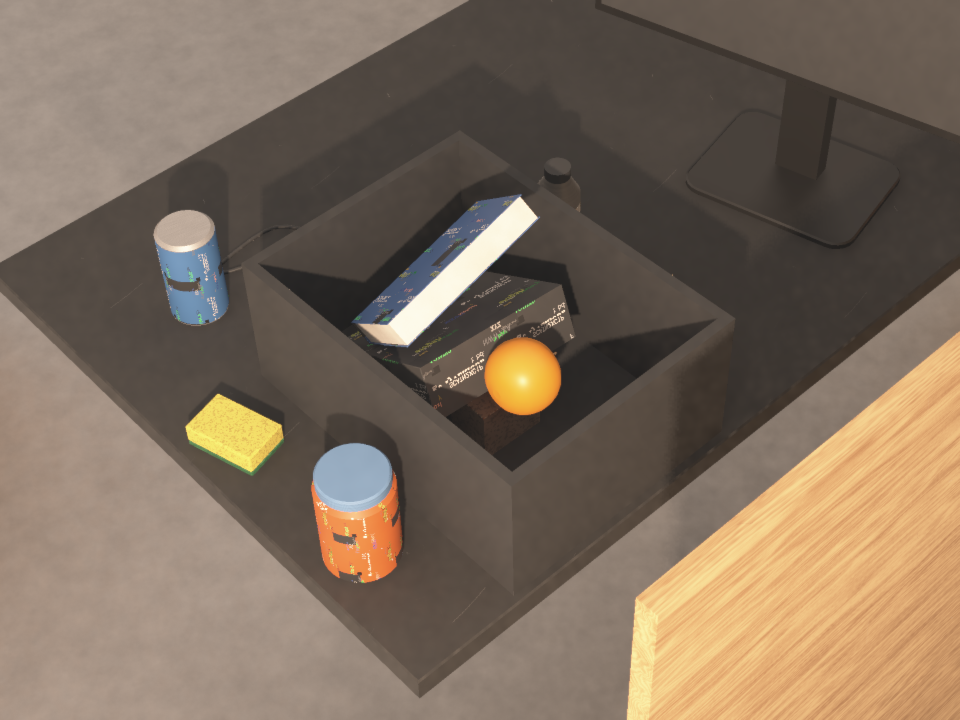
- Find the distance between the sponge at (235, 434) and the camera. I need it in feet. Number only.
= 5.6
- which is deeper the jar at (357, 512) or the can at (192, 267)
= can
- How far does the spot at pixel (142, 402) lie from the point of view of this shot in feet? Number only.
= 5.9
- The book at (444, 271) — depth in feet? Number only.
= 5.2
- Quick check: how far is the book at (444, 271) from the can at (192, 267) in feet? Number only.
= 1.1
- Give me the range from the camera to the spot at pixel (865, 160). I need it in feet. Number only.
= 6.6
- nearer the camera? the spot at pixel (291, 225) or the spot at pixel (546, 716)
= spot at pixel (291, 225)
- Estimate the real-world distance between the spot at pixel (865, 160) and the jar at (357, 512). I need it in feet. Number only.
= 2.8
